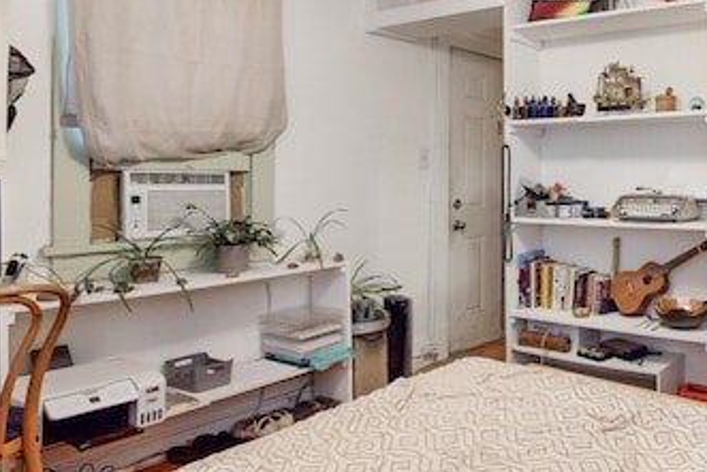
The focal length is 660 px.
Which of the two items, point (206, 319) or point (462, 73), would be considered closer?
point (206, 319)

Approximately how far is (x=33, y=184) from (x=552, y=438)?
83.1 inches

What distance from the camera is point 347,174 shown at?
3.69m

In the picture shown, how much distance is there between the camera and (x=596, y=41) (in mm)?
3117

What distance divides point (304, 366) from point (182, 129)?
1.17m

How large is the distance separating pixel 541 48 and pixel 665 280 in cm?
136

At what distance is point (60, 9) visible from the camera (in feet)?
8.75

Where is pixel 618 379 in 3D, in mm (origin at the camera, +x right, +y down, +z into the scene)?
(1226, 662, 2931)

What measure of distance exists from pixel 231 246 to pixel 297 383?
0.94 metres

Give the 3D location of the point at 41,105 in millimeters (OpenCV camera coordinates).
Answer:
(-1148, -504, 2683)

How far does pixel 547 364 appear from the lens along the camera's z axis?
3.16 metres

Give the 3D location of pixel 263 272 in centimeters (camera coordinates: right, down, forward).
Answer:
(-37, 15, 302)

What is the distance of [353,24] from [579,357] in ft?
7.09

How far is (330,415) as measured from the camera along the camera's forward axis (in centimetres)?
171

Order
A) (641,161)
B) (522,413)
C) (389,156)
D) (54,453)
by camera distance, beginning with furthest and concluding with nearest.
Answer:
(389,156) → (641,161) → (54,453) → (522,413)

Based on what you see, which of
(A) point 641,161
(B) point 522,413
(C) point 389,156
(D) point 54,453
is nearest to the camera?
(B) point 522,413

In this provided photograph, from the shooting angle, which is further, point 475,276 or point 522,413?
point 475,276

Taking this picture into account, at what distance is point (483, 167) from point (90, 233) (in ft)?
8.69

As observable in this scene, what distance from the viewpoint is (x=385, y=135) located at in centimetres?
388

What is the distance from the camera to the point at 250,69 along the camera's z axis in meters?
3.12

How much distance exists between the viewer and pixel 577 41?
10.4ft

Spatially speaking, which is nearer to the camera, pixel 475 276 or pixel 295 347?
pixel 295 347

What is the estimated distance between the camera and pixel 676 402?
1715mm
